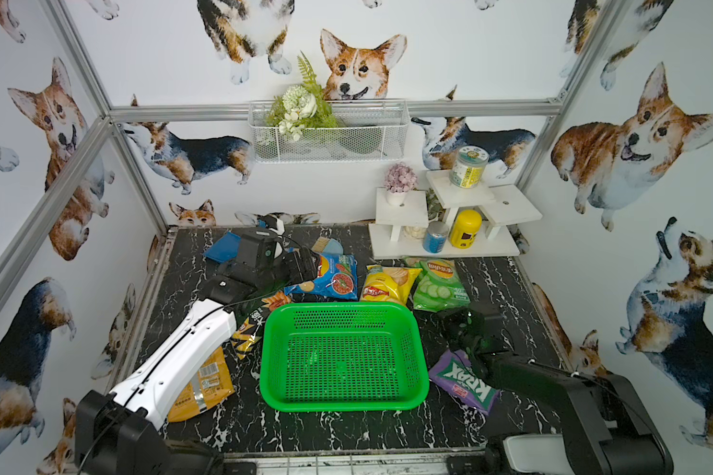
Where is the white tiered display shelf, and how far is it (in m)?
(441, 219), 1.145 m
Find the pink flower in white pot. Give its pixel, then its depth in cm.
(399, 178), 99.8 cm
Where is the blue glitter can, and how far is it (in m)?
(435, 237), 1.097 m
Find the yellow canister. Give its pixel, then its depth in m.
(465, 227), 1.085 m
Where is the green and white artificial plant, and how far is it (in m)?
(302, 106), 0.793 m
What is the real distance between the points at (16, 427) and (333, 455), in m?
0.617
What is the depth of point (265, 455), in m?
0.800
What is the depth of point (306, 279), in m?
0.716
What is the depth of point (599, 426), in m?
0.447
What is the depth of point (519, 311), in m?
1.020
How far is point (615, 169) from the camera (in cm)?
82.3
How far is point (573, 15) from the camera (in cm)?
80.9
